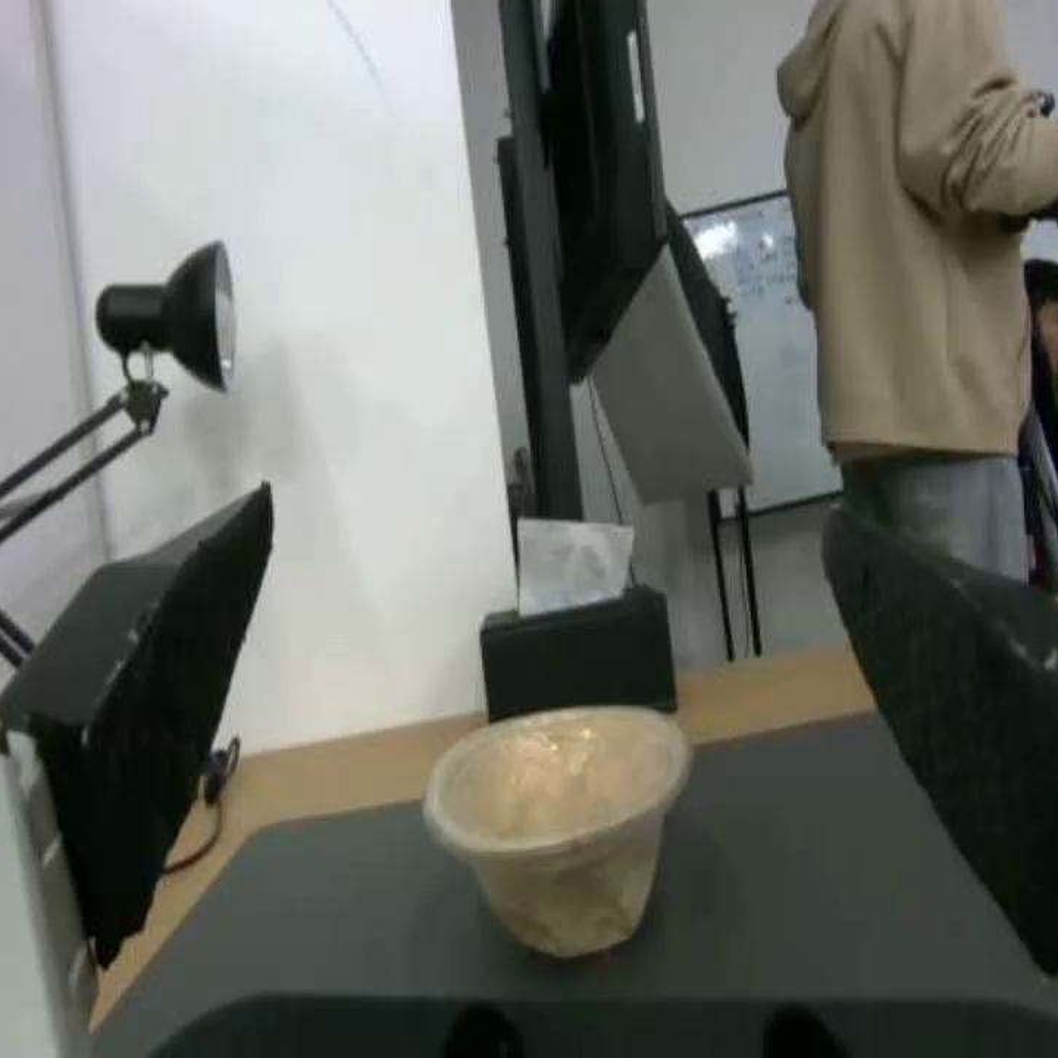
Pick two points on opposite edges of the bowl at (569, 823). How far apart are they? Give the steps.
Actual size ≈ 13.7 cm
Opposite edges: (431, 781), (657, 850)
Size in pixels = sqrt((657 - 431)^2 + (850 - 781)^2) = 236 px
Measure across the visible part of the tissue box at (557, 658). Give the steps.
Actual size ≈ 19.4 cm
Opposite edges: (484, 665), (670, 648)
Size in pixels = sqrt((670 - 484)^2 + (665 - 648)^2) = 187 px
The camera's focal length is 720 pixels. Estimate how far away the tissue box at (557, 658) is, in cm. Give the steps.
Depth = focal length * actual size / size in pixels = 720 * 19.4 / 187 = 74.7 cm
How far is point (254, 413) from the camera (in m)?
0.934
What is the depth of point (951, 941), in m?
0.346
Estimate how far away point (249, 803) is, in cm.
74.1
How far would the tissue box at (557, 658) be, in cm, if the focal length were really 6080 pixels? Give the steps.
Depth = focal length * actual size / size in pixels = 6080 * 19.4 / 187 = 630.8 cm
